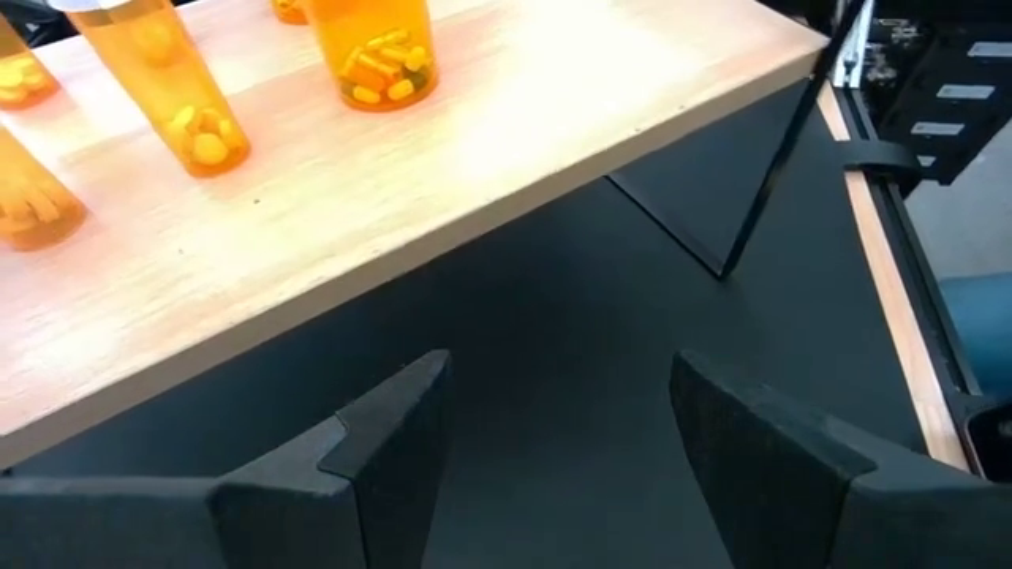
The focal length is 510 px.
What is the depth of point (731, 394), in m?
0.08
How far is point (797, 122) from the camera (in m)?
0.22
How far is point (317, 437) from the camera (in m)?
0.07
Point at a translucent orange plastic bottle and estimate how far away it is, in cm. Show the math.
Location: (373, 32)
Edge pixels: (324, 55), (434, 55)
Apparent size = 434 − 324 = 110 px
Real size ≈ 3.8 cm
Distance = focal length × real size / apparent size = 510 × 3.8 / 110 = 17.6 cm
